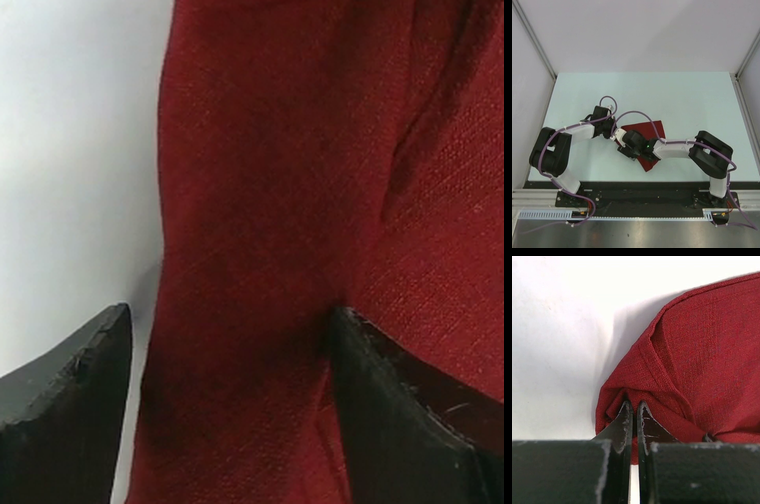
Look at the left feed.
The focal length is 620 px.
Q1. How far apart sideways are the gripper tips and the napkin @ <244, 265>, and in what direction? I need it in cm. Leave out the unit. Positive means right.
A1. 0.5

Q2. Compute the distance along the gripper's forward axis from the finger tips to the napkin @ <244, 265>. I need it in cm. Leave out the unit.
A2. 0.7

